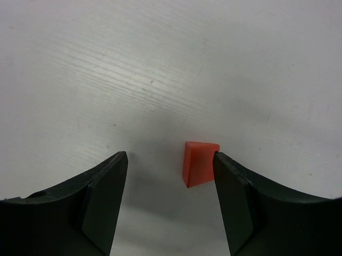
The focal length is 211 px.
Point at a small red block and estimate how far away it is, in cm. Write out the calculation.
Position in the image: (200, 162)
Edges: (198, 184), (202, 143)
Size in pixels = √((202 - 198)² + (184 - 143)²) = 41 px
Real size ≈ 3.4 cm
Depth = focal length · real size / size in pixels = 211 · 3.4 / 41 = 17.5 cm
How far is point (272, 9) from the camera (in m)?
0.175
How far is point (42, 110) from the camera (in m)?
0.166
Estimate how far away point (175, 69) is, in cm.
17.2
